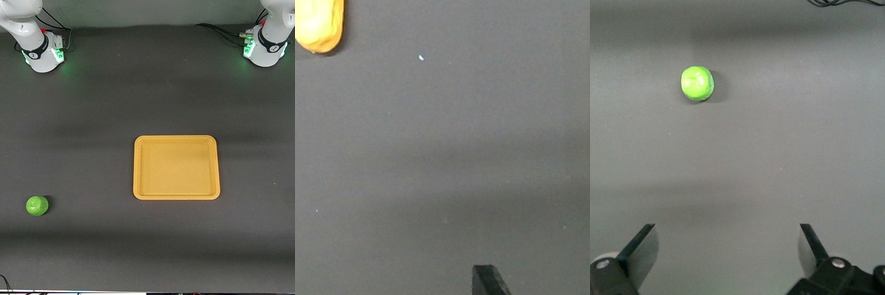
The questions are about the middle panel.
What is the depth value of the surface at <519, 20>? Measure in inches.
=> Roughly 20.5 in.
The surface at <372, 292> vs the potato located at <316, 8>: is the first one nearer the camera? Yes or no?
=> No.
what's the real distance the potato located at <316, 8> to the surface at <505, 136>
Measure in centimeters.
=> Roughly 26.2 cm.
